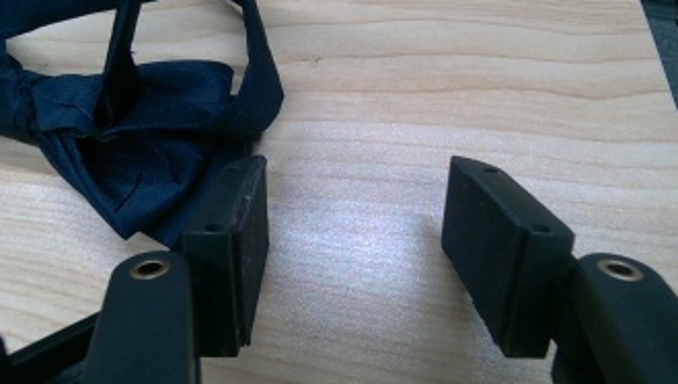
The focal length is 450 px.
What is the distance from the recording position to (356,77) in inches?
5.42

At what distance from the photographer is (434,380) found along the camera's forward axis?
0.100 metres

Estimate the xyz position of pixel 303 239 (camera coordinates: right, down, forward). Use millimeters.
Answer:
(-9, 12, 113)

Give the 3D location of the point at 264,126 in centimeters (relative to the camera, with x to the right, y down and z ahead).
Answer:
(-2.0, -1.8, 11.8)

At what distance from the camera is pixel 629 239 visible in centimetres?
11.7

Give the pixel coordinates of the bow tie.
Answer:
[81,116]

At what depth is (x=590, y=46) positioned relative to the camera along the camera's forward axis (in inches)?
5.82

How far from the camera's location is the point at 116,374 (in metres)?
0.048

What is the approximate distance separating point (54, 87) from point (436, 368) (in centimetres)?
11.3

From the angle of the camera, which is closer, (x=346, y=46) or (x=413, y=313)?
(x=413, y=313)

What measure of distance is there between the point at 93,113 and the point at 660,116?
15.7 centimetres

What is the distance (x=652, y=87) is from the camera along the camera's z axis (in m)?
0.141

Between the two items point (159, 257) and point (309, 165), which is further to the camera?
point (309, 165)

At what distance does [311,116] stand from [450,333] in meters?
0.069

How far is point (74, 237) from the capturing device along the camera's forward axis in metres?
0.110

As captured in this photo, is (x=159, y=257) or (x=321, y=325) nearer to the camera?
(x=159, y=257)

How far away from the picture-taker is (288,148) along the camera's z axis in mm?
125

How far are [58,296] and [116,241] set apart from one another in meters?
0.018
